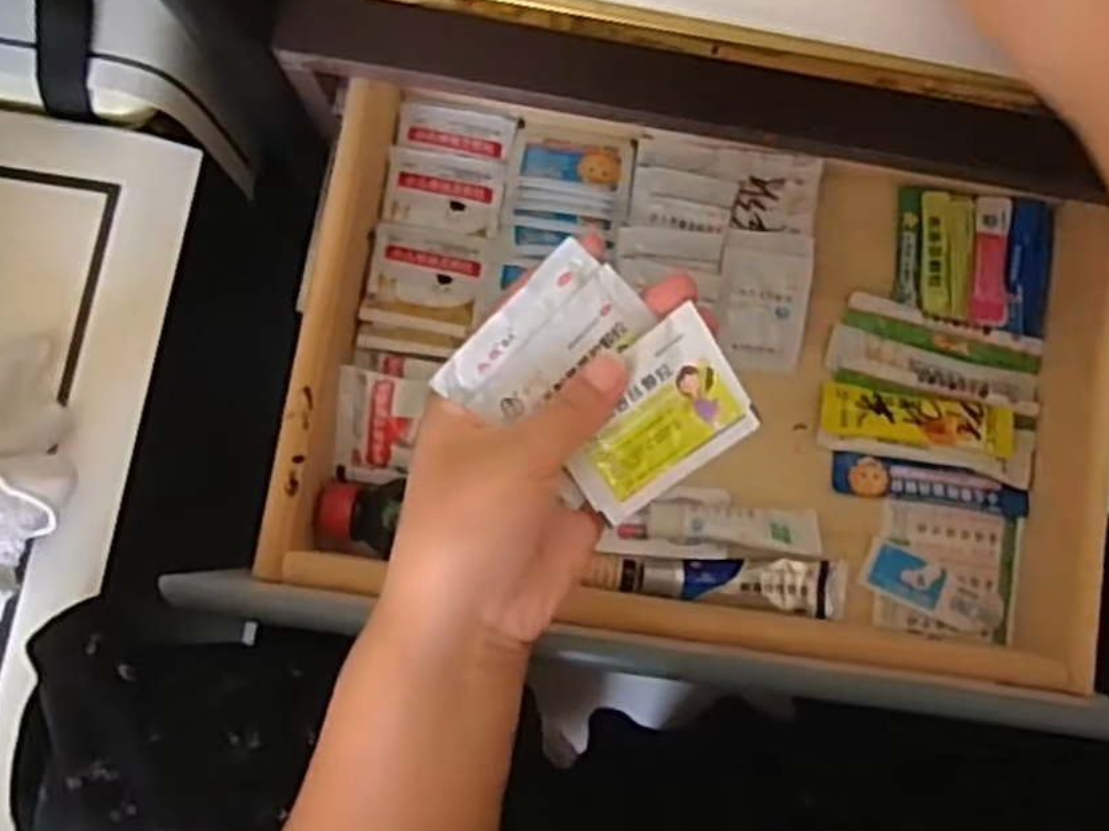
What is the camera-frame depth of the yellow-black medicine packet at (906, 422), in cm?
55.8
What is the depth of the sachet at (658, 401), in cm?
34.5
